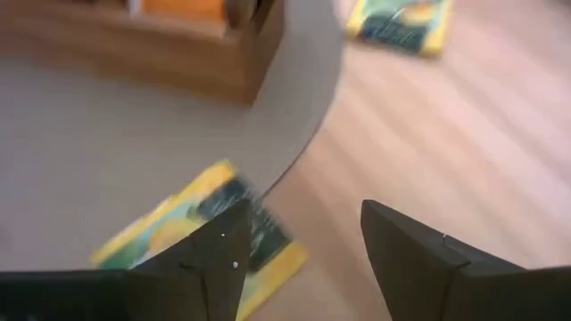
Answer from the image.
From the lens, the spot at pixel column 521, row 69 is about 18.7 cm away.
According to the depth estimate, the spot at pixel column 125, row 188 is 15.3 cm from the camera.
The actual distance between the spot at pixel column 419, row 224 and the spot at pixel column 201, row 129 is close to 12.8 cm.
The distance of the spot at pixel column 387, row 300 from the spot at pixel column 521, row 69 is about 18.9 cm.
